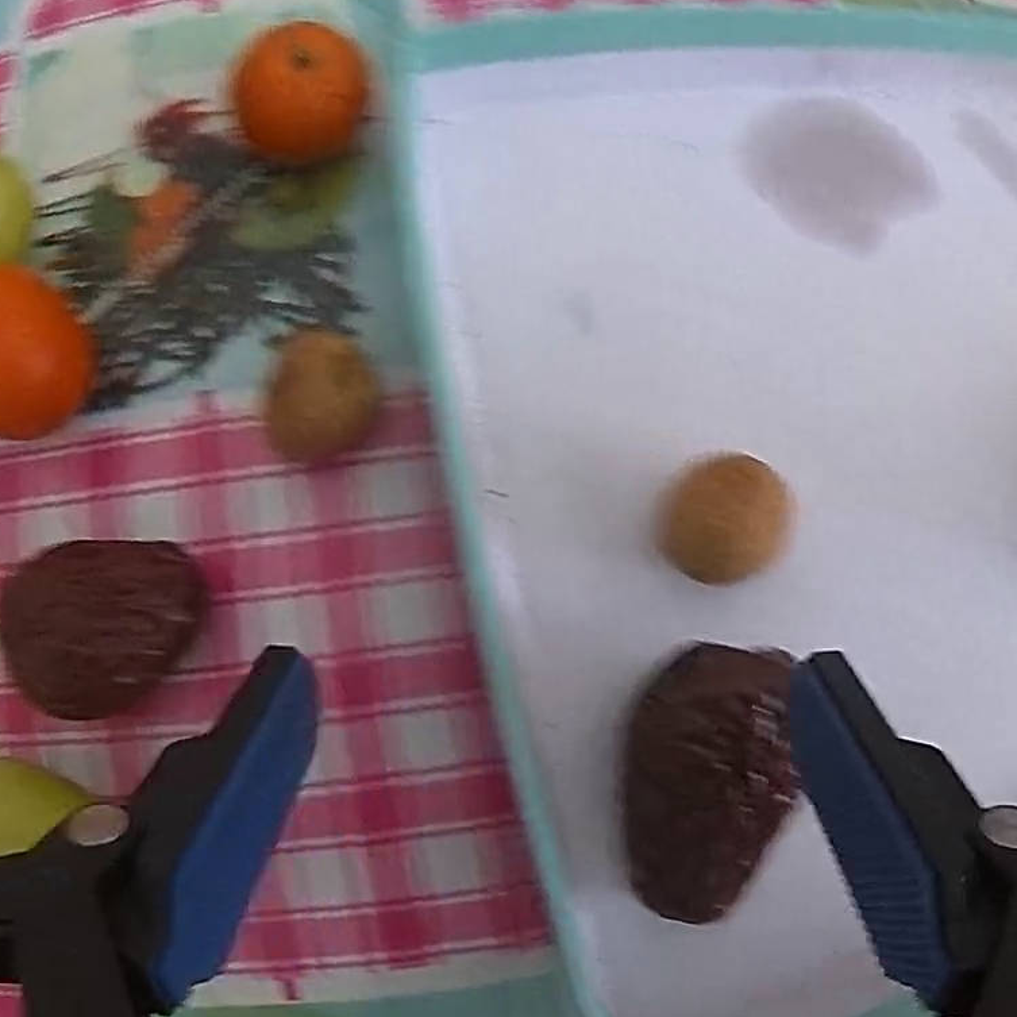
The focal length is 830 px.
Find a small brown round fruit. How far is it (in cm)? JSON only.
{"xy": [729, 508], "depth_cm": 15.6}
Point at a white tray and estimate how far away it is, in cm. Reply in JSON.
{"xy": [947, 355], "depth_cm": 19.6}
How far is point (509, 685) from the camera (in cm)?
13.8
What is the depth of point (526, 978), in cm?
14.8
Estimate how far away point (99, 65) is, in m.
0.195
